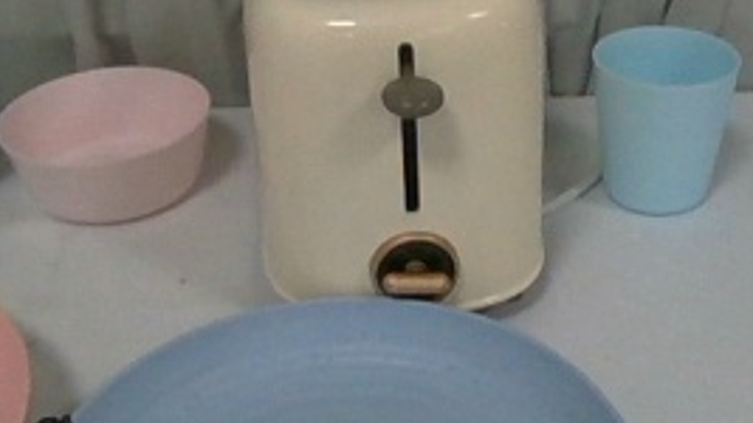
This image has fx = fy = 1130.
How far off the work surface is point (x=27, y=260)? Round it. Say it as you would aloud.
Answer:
Zero centimetres.
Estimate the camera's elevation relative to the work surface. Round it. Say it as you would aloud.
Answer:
Thirty-four centimetres.
